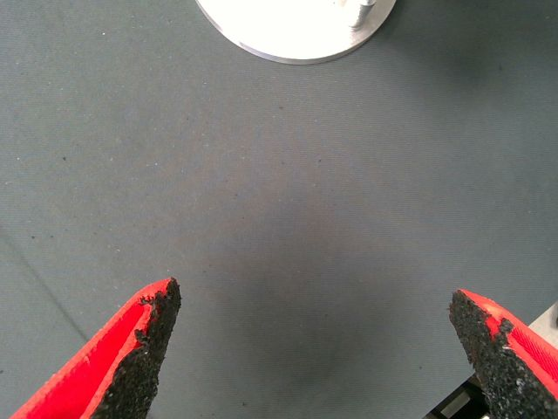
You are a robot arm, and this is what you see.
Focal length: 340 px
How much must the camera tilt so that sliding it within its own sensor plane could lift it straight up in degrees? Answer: 83 deg
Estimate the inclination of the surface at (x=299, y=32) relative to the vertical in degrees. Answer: 87 deg
